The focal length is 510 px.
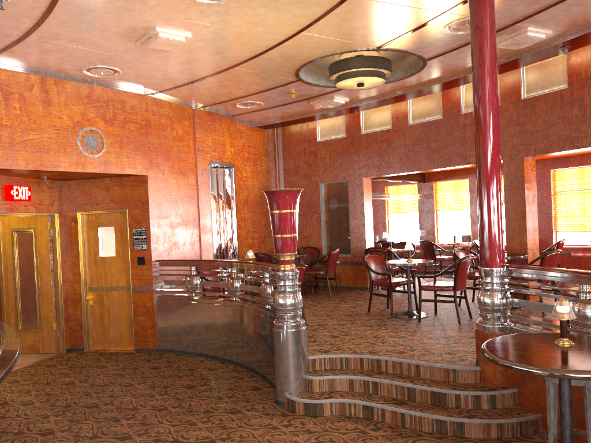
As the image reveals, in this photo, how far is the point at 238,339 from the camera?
6144mm

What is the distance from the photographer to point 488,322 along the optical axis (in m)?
4.32

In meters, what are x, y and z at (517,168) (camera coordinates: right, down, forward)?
(3.10, -0.84, 7.12)

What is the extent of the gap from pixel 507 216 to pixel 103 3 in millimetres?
5784

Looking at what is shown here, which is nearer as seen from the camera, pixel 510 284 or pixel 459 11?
pixel 459 11

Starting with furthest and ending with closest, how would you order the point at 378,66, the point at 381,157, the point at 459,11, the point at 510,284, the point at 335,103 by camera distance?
the point at 381,157 > the point at 335,103 > the point at 510,284 > the point at 378,66 > the point at 459,11

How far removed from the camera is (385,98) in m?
7.95

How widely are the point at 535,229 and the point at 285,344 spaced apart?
4358 millimetres

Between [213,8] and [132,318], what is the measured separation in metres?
4.42

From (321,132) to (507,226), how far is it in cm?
406

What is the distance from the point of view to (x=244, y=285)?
20.2 ft

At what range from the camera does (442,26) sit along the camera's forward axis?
5.13m

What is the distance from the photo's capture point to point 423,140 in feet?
27.5

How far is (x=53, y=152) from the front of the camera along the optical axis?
19.8 feet

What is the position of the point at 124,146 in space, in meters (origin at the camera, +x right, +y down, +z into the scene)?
(-2.26, -1.08, 6.77)

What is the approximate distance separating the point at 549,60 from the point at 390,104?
243cm

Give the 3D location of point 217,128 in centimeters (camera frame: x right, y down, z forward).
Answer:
(-127, -165, 840)

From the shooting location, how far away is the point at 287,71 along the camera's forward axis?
254 inches

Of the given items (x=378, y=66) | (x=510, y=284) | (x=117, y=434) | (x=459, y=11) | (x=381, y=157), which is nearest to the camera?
(x=117, y=434)

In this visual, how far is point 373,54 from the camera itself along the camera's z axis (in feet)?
21.3

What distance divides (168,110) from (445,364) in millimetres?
5239

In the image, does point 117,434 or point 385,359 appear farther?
point 385,359

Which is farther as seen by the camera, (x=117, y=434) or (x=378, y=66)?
(x=378, y=66)
